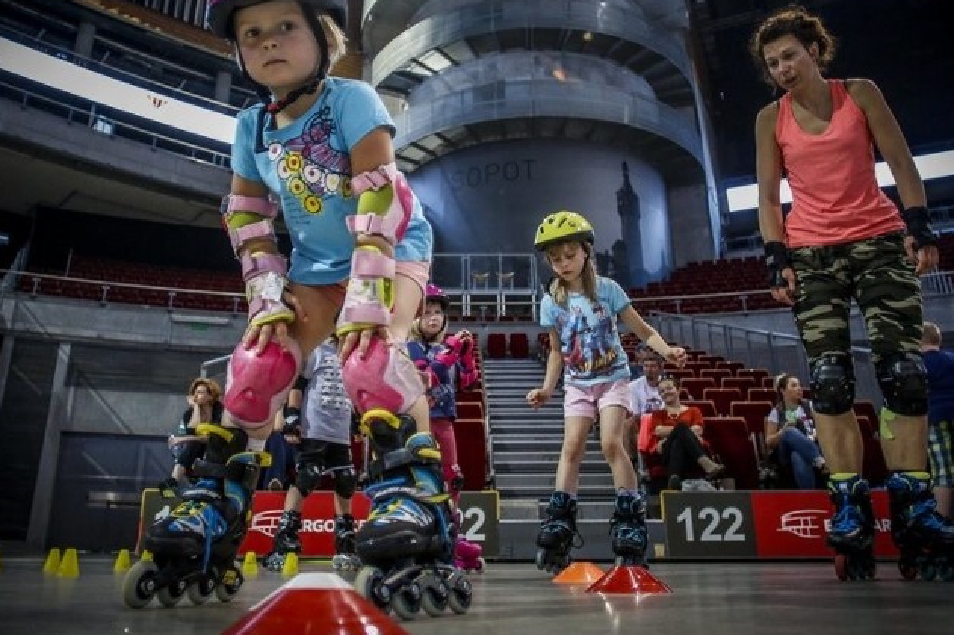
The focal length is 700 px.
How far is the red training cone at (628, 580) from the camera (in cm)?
260.0
